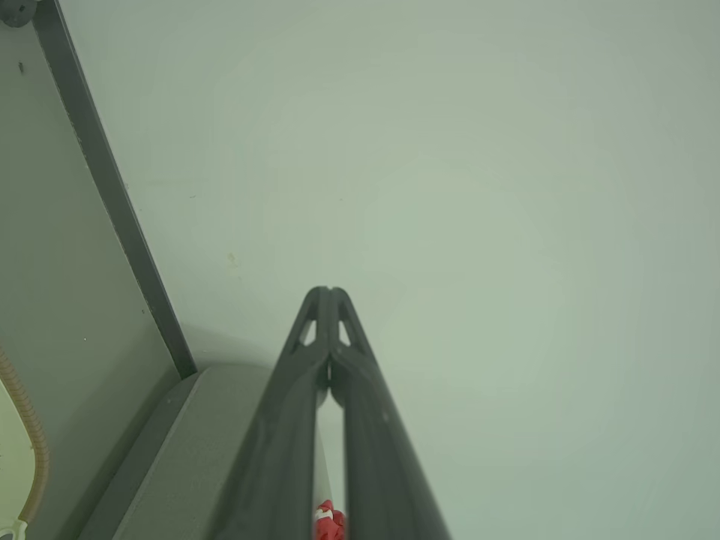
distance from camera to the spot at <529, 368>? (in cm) 78 centimetres
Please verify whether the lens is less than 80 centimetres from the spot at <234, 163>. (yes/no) Yes
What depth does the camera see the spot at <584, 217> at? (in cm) 63 centimetres
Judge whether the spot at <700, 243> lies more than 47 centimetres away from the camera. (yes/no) Yes
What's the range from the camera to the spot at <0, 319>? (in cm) 43 centimetres
